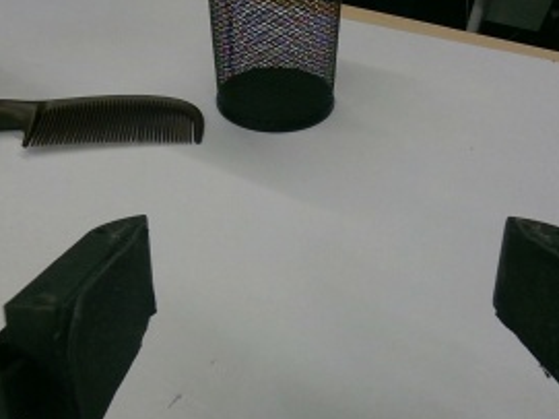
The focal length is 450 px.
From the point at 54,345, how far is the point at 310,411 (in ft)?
0.393

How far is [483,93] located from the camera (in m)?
0.333

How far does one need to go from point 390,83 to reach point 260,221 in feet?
0.585

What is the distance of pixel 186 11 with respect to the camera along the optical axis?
17.74 inches

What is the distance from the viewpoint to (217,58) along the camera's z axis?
0.925ft

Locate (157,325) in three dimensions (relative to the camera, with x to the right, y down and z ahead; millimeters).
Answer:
(-50, 48, 186)

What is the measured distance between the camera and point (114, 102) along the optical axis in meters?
0.302

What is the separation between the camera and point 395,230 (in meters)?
0.228

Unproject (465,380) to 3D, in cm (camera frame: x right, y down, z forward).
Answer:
(7.1, 6.5, 16.9)

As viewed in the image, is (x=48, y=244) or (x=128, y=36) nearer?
(x=48, y=244)

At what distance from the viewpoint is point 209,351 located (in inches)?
6.97

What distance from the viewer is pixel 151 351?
0.580ft

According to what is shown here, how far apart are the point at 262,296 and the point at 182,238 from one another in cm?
5.3

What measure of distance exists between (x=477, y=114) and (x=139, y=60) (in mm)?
264

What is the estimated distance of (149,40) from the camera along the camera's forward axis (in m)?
0.396

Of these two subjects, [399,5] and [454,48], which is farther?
[399,5]

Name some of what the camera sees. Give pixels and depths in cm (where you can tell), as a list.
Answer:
- comb (54,120): 28.3 cm
- mesh cup (275,48)

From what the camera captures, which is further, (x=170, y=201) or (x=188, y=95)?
(x=188, y=95)
